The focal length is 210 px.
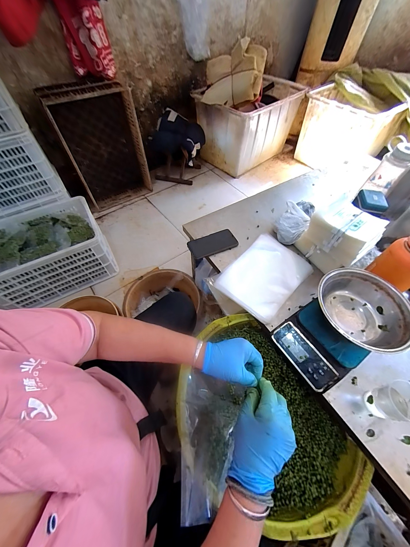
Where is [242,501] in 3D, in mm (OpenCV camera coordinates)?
(46, 283, 256)

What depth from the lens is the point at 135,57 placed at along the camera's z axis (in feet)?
3.589

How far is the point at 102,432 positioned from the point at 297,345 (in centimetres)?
39.9

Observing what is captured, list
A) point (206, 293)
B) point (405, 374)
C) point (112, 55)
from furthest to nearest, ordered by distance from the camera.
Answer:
1. point (112, 55)
2. point (206, 293)
3. point (405, 374)

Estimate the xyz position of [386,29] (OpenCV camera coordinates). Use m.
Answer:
(1.469, -1.969, 1.659)

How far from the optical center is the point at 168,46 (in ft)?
4.139

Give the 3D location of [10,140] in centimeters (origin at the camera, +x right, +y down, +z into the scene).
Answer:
(-74.7, -51.1, 78.9)

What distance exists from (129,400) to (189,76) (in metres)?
1.937

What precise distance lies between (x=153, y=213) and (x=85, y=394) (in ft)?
4.113

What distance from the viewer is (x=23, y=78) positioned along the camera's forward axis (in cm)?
91.9

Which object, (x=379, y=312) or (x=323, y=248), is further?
(x=323, y=248)

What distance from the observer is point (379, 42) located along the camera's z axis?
1.704 meters

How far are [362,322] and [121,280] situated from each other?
3.332ft

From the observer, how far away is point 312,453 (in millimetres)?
424

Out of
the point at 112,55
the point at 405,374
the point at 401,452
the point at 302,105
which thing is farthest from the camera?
the point at 302,105

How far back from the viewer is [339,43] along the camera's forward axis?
1.629 meters

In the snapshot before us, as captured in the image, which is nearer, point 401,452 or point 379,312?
point 401,452

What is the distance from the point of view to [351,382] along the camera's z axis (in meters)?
0.446

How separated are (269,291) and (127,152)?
1259 millimetres

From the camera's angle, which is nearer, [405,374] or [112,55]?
[405,374]

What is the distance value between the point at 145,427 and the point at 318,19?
2825mm

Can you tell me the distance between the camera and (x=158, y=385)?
2.617 feet

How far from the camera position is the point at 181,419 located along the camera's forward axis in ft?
1.451
